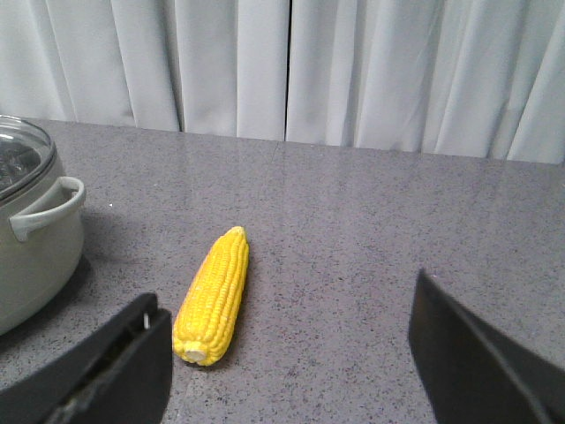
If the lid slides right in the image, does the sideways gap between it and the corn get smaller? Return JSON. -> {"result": "yes"}
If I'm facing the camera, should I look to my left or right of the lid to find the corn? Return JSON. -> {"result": "left"}
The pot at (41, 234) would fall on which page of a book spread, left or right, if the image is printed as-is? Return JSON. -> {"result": "left"}
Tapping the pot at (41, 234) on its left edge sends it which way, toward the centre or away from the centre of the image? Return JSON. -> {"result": "toward the centre"}
